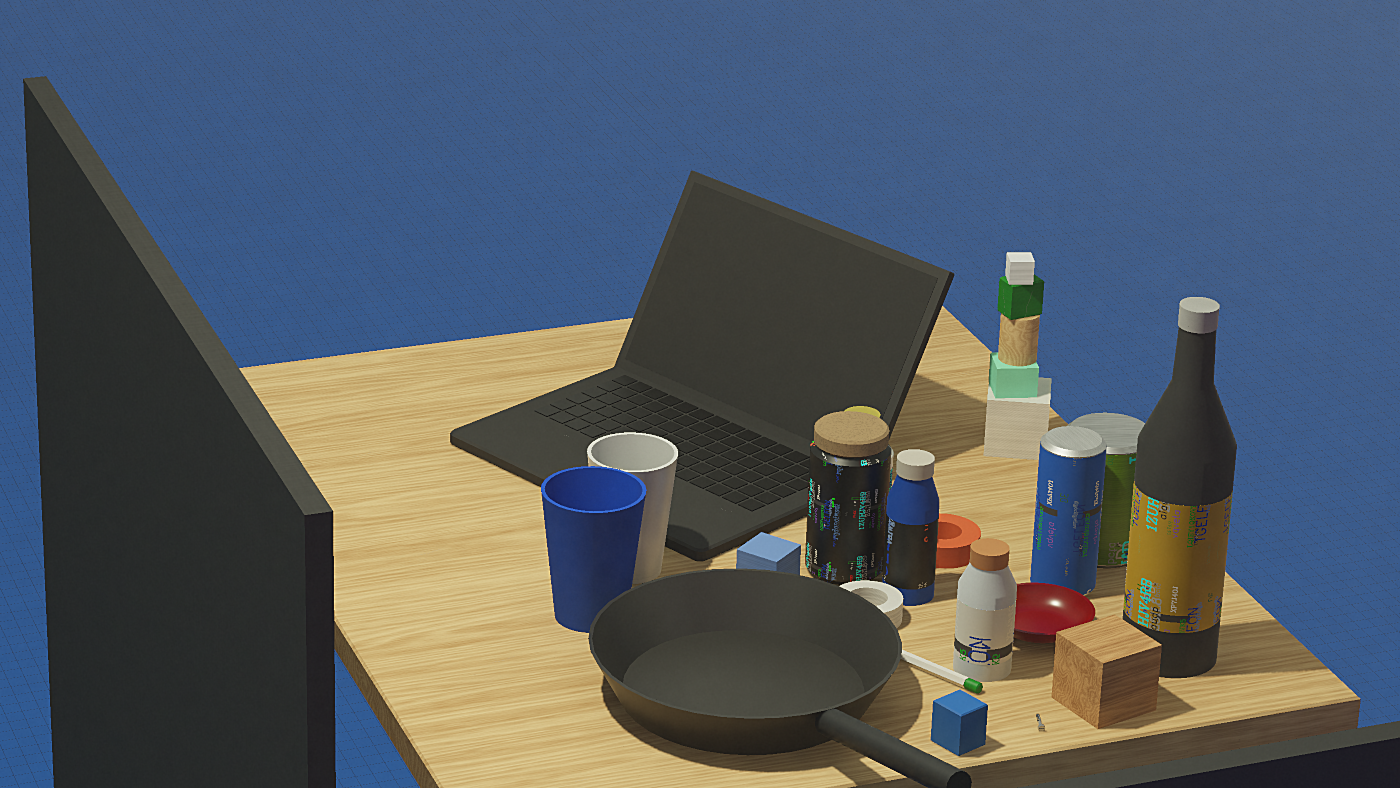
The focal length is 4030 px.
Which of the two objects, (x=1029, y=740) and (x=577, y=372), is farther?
(x=577, y=372)

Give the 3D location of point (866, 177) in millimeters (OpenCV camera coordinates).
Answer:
(255, -331, 6171)

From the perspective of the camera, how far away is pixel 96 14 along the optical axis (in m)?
6.731

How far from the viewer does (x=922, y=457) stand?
320.4cm

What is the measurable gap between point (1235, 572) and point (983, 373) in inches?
56.82

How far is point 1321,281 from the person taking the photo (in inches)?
230.56

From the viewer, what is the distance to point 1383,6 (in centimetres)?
696.3

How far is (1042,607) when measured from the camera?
3.229m

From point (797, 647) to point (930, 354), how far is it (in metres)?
0.589

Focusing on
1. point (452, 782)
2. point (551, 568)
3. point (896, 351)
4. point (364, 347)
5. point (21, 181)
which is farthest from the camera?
point (21, 181)

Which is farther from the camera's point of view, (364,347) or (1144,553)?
(364,347)

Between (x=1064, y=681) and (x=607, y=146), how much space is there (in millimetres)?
3253

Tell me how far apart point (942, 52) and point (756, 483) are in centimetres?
336.7

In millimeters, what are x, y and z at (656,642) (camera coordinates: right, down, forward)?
(-34, 194, 3155)

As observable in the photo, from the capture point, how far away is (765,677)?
3113mm

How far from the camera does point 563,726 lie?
3.043m

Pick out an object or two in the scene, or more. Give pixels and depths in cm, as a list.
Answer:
- laptop (737, 363): 352.7 cm
- cube (1017, 424): 347.6 cm

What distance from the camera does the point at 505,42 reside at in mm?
6667
